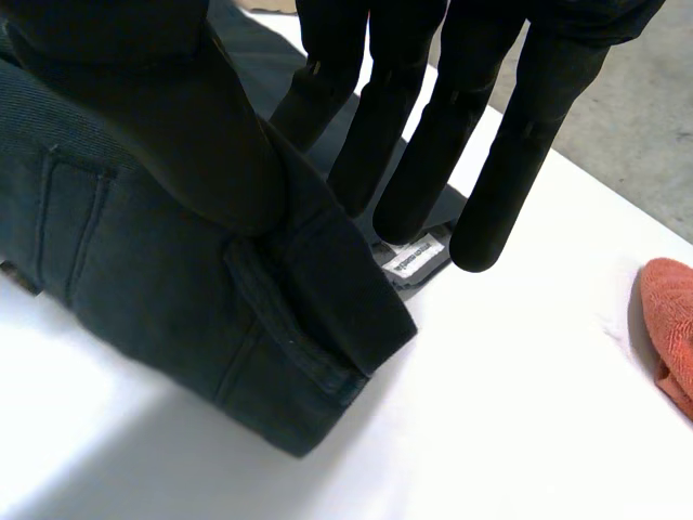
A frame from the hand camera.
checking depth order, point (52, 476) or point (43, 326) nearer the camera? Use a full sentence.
Comparing how far point (52, 476) and point (43, 326) are from the camera, the nearer is point (52, 476).

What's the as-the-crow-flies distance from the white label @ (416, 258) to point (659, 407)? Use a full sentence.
As the crow flies, the white label @ (416, 258) to point (659, 407) is 20.3 cm.

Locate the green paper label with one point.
I'd need a view that shows the green paper label, and this one doesn't.

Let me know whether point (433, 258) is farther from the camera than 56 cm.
no

